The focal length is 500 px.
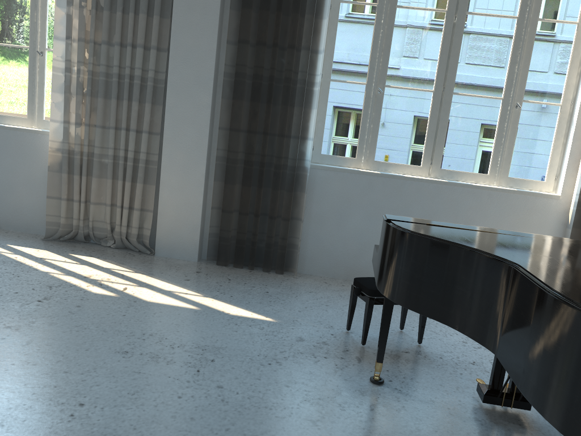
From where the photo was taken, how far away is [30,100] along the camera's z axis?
440 centimetres

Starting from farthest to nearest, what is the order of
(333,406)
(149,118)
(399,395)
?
(149,118)
(399,395)
(333,406)

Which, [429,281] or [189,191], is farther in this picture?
[189,191]

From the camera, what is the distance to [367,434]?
200 centimetres

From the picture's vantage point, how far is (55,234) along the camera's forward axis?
431 cm

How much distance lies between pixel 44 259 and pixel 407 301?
294cm

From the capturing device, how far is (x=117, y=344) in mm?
2513

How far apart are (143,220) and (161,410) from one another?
2506mm

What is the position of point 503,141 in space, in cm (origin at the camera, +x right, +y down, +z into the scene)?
(168, -65, 397)

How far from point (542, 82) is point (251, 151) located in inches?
91.2

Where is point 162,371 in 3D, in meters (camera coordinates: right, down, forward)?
(-0.58, 0.67, 2.30)

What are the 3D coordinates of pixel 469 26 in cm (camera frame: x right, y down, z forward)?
(138, -152, 389)

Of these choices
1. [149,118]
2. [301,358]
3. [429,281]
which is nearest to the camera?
[429,281]

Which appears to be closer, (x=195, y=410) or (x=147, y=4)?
(x=195, y=410)

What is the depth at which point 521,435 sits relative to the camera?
2121 mm

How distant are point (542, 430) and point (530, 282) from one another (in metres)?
1.17

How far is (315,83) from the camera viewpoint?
157 inches

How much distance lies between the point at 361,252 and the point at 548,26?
2235mm

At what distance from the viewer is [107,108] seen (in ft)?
13.7

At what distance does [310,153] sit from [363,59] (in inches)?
33.8

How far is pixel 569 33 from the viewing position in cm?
381

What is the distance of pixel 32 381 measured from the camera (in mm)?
2085

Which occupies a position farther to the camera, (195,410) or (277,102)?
(277,102)
